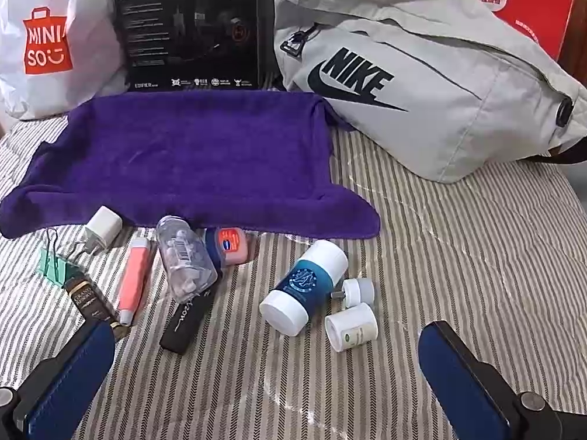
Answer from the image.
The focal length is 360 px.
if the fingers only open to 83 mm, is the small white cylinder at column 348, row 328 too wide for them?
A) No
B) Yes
A) No
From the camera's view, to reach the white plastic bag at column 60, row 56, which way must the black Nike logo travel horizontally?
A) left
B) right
A) left
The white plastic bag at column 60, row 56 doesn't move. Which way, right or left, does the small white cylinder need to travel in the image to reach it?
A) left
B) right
A) left
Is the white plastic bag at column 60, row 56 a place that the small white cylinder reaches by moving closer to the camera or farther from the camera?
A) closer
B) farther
B) farther
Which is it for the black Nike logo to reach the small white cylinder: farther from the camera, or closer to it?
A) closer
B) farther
A) closer
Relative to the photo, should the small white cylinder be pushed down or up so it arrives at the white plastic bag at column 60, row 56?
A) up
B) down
A) up
